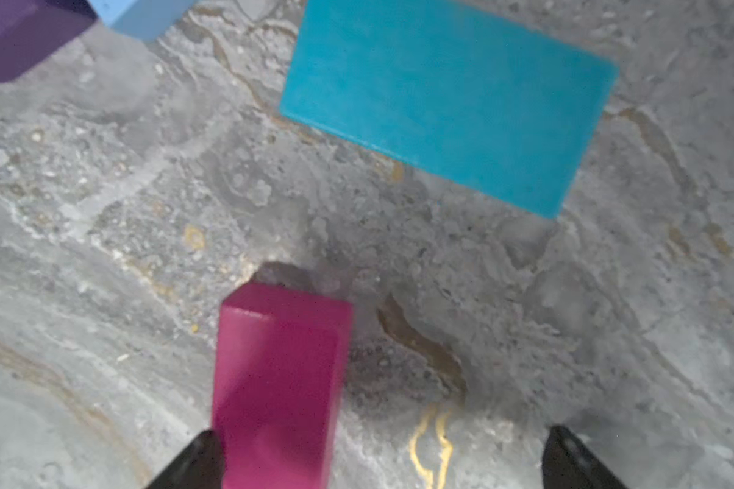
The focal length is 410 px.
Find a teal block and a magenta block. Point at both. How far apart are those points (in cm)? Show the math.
Teal block: at (415, 73), depth ~ 8.0 cm
Magenta block: at (281, 358), depth ~ 8.8 cm
Difference across the image ~ 6.1 cm
Depth difference = 8.8 - 8.0 = 0.8 cm
Total distance = sqrt(difference across the image**2 + depth difference**2) = sqrt(6.1**2 + 0.8**2) = 6.2 cm
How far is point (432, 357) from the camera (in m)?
0.104
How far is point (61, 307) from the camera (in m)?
0.112
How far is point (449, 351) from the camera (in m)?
0.103
